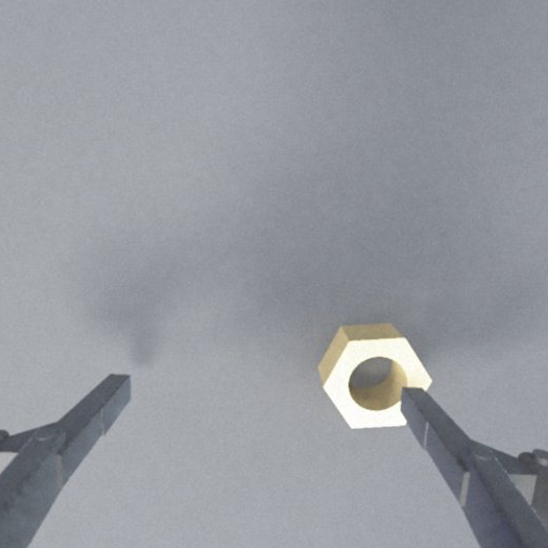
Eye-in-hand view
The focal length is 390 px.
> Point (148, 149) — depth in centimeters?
14 centimetres
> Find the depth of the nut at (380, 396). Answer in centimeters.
15 centimetres
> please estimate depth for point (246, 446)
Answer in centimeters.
16 centimetres
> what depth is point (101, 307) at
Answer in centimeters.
15 centimetres
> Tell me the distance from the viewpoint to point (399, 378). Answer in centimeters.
14 centimetres
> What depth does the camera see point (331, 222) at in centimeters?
14 centimetres
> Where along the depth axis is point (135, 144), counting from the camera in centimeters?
14 centimetres
